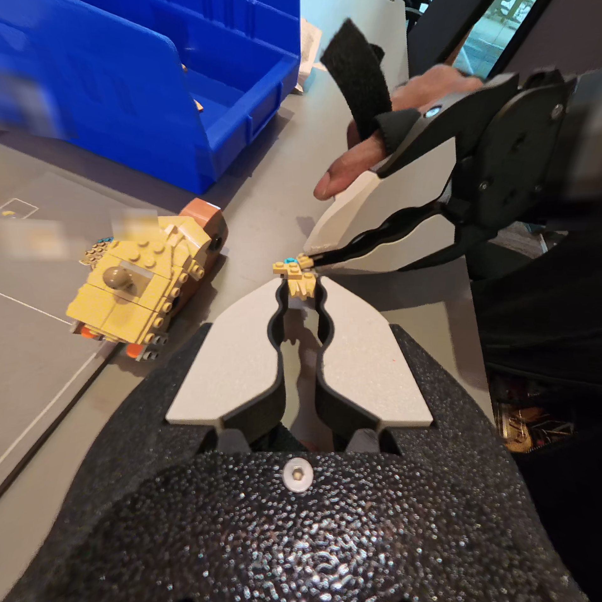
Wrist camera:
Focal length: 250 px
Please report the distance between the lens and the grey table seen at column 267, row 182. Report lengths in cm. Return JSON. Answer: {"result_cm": 24.8}
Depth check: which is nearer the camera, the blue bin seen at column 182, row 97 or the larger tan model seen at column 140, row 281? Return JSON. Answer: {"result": "larger tan model"}
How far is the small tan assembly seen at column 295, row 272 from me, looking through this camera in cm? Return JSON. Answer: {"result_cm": 14.0}
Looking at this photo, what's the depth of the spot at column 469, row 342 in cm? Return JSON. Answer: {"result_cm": 20.8}
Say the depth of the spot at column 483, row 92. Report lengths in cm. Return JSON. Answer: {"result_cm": 11.7}
